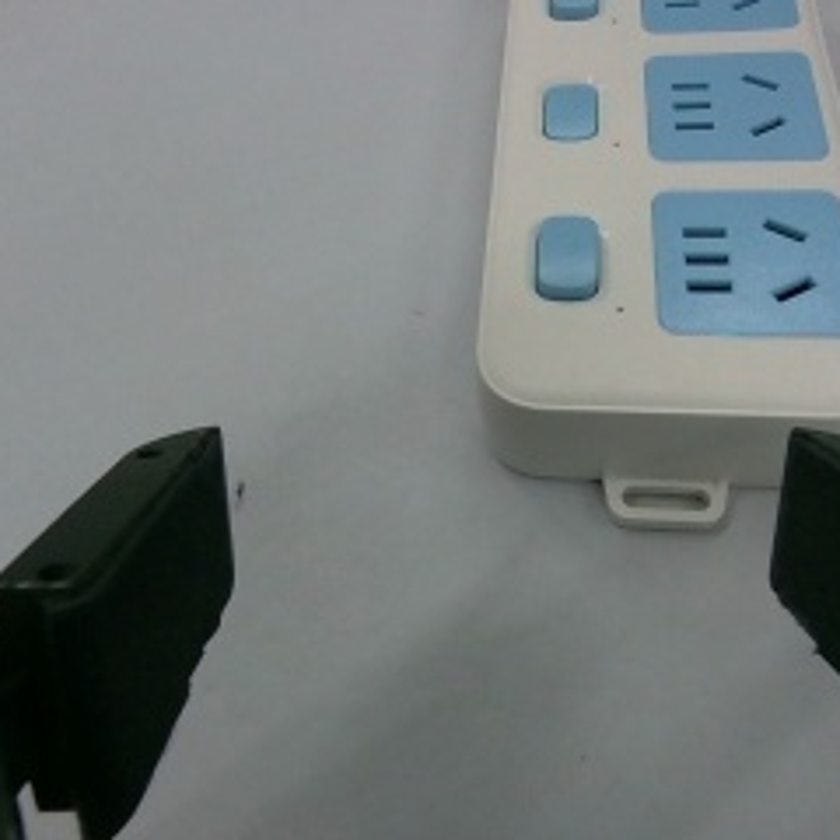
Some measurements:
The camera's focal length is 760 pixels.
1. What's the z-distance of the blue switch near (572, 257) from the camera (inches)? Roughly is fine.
6 inches
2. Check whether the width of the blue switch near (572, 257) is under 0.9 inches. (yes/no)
yes
